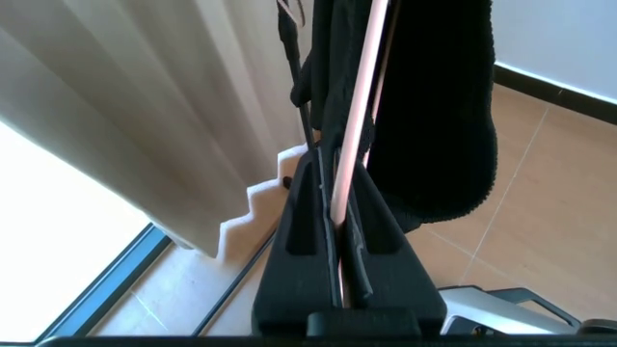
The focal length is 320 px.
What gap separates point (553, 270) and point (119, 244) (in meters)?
1.512

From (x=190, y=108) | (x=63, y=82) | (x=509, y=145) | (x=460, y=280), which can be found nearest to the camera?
(x=63, y=82)

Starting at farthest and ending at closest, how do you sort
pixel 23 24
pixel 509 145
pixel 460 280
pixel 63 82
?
pixel 509 145 → pixel 460 280 → pixel 63 82 → pixel 23 24

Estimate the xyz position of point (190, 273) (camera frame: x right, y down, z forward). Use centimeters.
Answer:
(-42.8, 37.0, 116.4)

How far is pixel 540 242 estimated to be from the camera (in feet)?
3.526

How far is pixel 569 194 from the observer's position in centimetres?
114.7

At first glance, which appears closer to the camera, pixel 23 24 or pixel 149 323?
pixel 23 24

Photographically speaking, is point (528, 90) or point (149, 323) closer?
point (149, 323)

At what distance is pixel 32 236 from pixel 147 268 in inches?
15.77

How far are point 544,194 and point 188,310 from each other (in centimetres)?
136.4

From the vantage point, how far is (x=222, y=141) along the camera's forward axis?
3.342 ft

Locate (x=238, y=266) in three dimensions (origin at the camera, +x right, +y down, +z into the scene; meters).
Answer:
(-0.248, 0.343, 1.158)

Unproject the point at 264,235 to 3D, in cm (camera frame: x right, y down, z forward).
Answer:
(-15.8, 23.8, 121.0)

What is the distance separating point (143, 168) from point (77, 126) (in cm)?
20.5

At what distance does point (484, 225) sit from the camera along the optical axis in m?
1.135

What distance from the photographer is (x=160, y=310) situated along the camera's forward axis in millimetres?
1105

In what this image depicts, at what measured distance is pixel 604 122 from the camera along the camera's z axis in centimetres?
127.0

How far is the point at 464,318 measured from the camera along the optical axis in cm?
76.8

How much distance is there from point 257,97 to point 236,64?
0.678ft

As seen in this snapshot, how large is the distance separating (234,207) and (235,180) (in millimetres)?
101

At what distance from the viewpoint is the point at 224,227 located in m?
1.244

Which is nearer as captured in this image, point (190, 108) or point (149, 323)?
point (190, 108)

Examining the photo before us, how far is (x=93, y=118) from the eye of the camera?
2.112 ft
